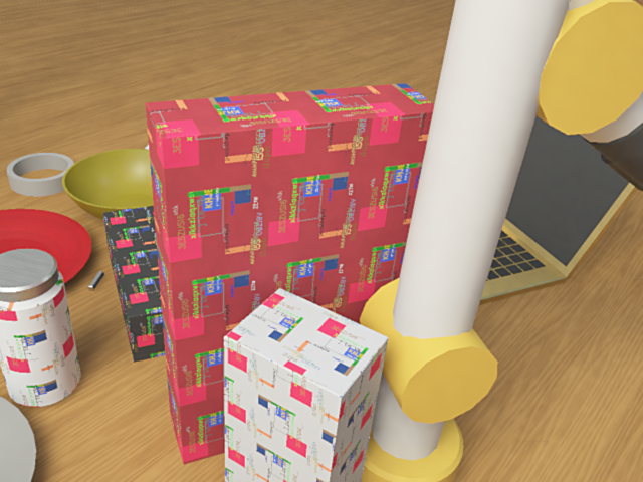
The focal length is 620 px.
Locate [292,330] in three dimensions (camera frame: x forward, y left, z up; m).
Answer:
(0.435, 0.020, -0.063)

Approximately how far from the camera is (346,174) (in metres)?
0.443

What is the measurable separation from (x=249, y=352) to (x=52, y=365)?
9.63 inches

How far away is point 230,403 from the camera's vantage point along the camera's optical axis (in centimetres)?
45.7

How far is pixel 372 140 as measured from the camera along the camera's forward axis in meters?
0.436

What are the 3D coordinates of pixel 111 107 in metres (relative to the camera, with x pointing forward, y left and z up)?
(1.169, 0.394, 0.249)

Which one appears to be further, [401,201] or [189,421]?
[189,421]

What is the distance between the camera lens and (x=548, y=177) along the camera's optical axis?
86.6 cm

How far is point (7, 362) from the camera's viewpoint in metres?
0.551

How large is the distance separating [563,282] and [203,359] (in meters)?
0.526

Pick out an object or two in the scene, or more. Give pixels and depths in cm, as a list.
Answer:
- box [273, 220]: 44.0 cm
- jar [35, 329]: 53.3 cm

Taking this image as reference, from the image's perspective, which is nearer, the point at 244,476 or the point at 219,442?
the point at 244,476

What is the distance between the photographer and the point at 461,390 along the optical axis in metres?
0.472

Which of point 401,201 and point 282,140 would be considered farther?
point 401,201

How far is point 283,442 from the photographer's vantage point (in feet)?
1.456

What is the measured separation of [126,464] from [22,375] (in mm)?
123

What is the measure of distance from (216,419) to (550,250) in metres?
0.521

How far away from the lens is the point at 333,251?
479 millimetres
